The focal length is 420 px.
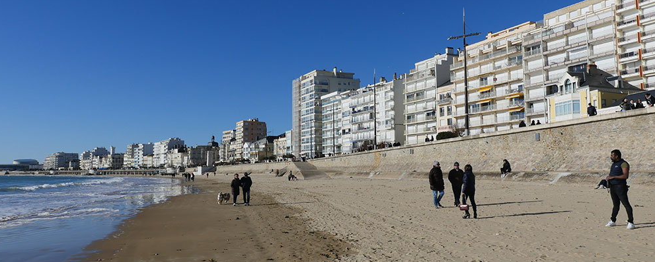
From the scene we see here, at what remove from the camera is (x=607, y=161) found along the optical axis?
72.0 feet

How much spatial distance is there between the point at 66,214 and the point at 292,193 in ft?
42.3

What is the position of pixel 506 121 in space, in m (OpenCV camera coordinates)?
(24.05, -1.29, 56.11)

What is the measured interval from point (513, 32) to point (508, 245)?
6868 cm

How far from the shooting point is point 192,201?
24276 mm

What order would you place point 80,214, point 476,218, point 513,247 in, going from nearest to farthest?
point 513,247 → point 476,218 → point 80,214

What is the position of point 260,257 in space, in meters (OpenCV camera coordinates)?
(-1.32, 2.49, 8.26)

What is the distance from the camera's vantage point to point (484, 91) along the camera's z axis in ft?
200

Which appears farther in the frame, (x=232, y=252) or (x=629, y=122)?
(x=629, y=122)

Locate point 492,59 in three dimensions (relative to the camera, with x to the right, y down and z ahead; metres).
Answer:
(23.55, -10.16, 59.80)

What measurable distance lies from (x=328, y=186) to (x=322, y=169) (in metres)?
27.7

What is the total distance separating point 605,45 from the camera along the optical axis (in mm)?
47584

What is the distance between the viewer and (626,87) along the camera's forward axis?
35330 mm

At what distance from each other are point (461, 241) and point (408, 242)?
3.61 ft

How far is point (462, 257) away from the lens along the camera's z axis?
735 centimetres

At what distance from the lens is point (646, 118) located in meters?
20.8

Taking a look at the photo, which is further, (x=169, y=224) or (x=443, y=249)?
(x=169, y=224)

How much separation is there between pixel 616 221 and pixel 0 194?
4769 cm

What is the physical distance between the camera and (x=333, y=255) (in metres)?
8.06

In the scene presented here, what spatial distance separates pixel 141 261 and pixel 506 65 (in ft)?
191

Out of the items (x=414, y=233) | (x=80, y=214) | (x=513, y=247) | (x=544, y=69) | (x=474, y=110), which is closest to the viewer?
(x=513, y=247)

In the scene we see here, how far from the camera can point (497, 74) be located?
59.5 metres

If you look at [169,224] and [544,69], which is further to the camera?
[544,69]
